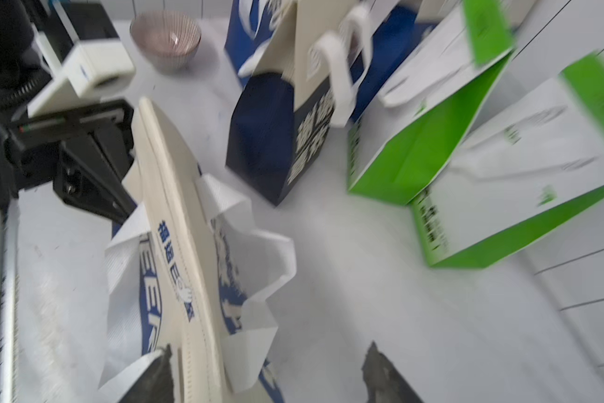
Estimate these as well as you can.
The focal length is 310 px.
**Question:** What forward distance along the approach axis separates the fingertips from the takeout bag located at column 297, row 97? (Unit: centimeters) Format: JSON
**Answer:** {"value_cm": 25.5}

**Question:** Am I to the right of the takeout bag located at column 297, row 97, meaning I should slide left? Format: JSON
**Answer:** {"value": false}

